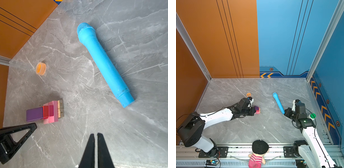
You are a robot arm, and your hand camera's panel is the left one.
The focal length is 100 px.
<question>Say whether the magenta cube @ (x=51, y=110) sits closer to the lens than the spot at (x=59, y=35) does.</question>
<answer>yes</answer>
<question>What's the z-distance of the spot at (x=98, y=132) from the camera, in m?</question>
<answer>0.234 metres</answer>
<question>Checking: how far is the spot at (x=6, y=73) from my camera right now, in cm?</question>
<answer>81.0 centimetres</answer>
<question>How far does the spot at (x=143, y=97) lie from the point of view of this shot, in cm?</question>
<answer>17.8 centimetres</answer>
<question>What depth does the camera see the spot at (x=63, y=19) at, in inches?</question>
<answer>16.2 inches</answer>
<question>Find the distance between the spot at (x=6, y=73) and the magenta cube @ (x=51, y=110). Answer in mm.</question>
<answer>703 millimetres</answer>
